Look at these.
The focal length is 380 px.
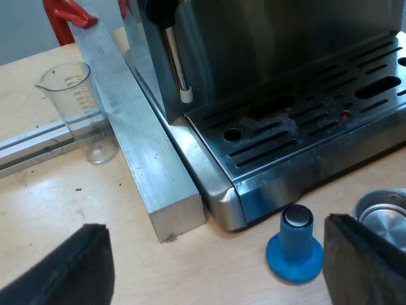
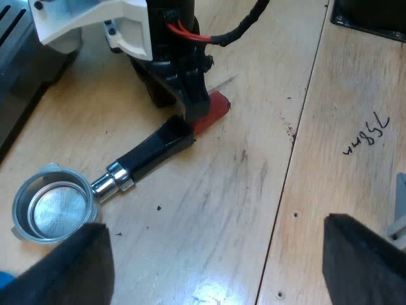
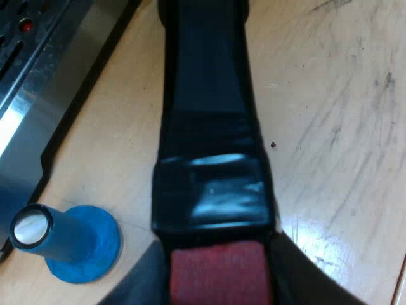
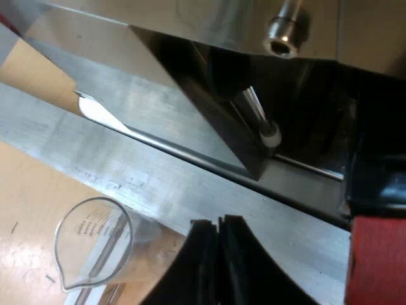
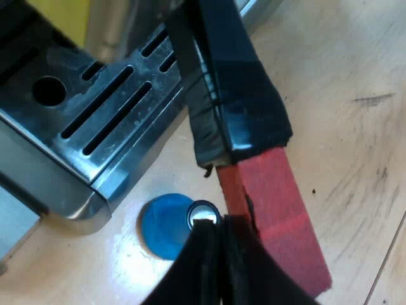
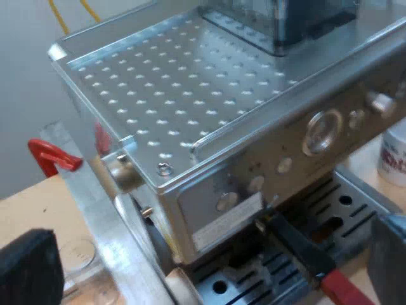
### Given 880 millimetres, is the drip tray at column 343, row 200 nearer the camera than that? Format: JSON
{"result": true}

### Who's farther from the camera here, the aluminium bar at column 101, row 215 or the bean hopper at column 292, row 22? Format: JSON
{"result": "aluminium bar"}

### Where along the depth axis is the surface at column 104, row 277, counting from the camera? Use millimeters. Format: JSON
{"result_mm": 518}

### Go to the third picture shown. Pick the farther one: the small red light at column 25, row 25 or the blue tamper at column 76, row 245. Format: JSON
{"result": "small red light"}

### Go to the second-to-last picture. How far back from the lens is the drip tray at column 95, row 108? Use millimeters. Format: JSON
{"result_mm": 244}

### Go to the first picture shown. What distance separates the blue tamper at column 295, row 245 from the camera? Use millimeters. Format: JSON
{"result_mm": 314}

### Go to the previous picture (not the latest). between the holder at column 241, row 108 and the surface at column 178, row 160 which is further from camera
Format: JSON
{"result": "surface at column 178, row 160"}

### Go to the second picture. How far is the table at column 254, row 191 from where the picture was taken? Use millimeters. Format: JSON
{"result_mm": 350}

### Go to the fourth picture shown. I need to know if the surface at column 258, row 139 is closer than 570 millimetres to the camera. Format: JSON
{"result": true}

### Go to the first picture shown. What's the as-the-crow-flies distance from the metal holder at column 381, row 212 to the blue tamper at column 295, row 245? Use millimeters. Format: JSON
{"result_mm": 94}

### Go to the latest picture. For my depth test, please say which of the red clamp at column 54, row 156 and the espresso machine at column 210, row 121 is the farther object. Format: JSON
{"result": "red clamp"}

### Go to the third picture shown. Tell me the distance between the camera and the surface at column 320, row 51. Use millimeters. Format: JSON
{"result_mm": 291}

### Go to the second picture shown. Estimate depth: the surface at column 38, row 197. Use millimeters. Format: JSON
{"result_mm": 306}

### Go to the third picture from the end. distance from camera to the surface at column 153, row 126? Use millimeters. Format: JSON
{"result_mm": 264}

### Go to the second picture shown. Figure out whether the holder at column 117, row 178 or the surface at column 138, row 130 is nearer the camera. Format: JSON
{"result": "holder at column 117, row 178"}

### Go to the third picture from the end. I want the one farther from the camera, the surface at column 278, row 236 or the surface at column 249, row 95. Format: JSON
{"result": "surface at column 278, row 236"}

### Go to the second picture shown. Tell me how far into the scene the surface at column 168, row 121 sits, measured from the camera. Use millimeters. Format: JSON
{"result_mm": 351}

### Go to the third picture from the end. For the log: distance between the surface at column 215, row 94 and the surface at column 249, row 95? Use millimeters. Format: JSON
{"result_mm": 27}

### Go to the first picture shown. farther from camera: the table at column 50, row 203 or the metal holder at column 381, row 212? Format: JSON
{"result": "table"}

